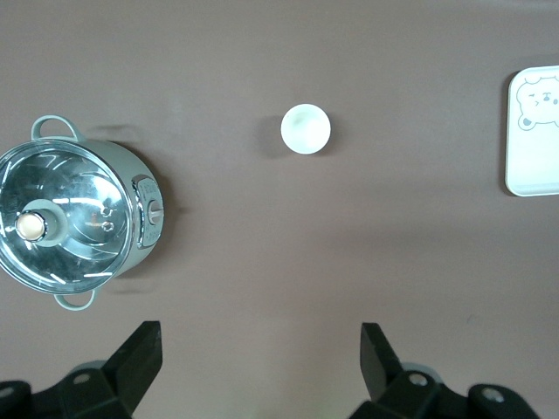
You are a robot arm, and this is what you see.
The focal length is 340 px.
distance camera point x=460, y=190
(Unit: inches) 24.4 inches
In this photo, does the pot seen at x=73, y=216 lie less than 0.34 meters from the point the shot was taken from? No
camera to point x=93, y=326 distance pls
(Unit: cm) 68.7 centimeters
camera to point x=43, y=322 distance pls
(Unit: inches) 27.1 inches
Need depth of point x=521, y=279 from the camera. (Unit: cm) 64.2 centimeters
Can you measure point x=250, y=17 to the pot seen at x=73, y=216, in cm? 44.9 centimeters
